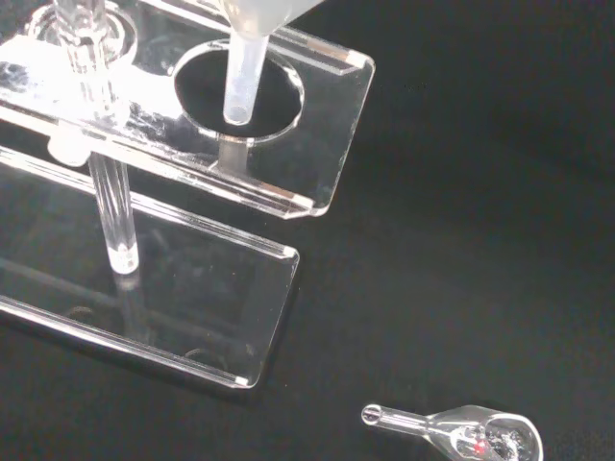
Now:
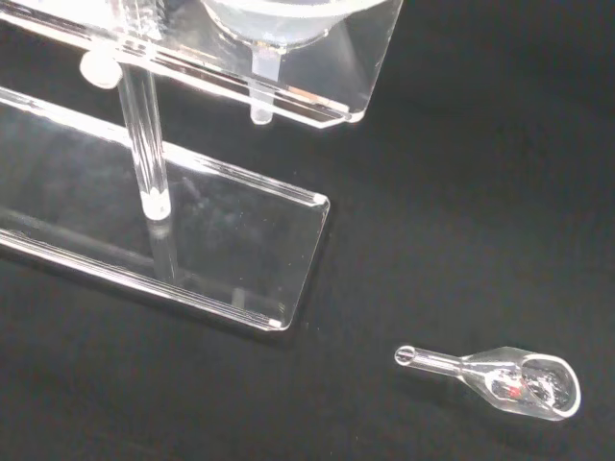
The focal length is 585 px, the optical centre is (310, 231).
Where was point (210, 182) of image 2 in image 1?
[180, 234]
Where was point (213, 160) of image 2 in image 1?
[183, 212]
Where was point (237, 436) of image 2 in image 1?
out of view
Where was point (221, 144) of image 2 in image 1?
[192, 194]
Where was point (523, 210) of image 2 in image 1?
[488, 264]
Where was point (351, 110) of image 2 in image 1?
[315, 205]
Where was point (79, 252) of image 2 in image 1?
[44, 306]
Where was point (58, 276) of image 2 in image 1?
[21, 331]
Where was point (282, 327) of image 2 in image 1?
[249, 384]
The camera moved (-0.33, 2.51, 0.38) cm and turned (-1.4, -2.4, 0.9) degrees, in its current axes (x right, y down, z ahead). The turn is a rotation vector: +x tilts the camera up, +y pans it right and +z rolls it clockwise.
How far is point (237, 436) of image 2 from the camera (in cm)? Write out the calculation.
Same point in image 1: out of view, so can't triangulate
Estimated depth ~ 31.4 cm
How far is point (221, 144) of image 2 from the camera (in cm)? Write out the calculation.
Same point in image 1: (192, 194)
Lens distortion: small
With the camera's turn undone = (192, 194) rotated by (1.4, 2.4, -0.9) degrees = (216, 182)
Disparity in y = 182 - 144 = 38 px
Pixels from centre = 182 - 231 = -49 px
Depth = (focal length * move down - pixels from centre * move ahead) / disparity = (585 * 2.51 - (-49) * 0.38) / 38 = (1468.35 - (-18.62)) / 38 = 1486.97 / 38 = 39.1 cm
